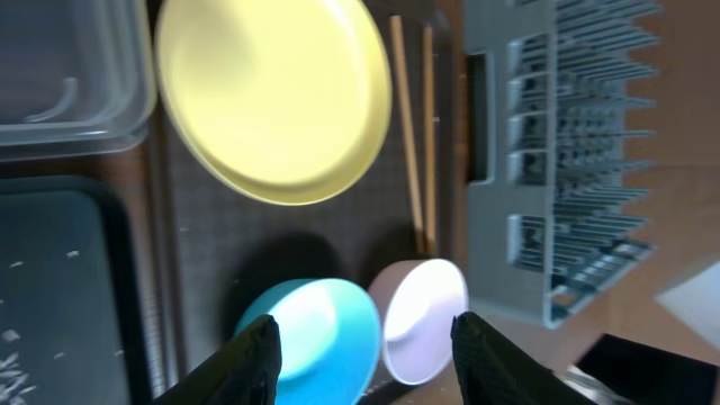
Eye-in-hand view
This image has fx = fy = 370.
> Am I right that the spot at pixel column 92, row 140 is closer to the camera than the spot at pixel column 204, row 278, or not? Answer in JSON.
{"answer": true}
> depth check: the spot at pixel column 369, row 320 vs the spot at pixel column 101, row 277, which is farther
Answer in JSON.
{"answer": "spot at pixel column 369, row 320"}
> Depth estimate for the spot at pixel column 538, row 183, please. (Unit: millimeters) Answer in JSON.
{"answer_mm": 384}
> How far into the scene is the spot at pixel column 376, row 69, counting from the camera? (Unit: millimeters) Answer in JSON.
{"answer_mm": 320}
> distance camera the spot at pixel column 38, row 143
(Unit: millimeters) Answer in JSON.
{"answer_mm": 192}
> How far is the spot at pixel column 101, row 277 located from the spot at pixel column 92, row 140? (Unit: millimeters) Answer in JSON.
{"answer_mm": 81}
